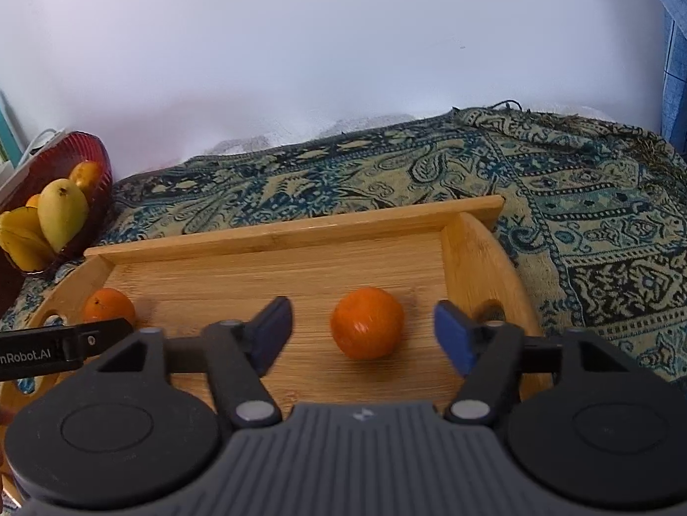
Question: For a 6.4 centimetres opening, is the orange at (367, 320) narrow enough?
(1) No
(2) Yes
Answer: (2)

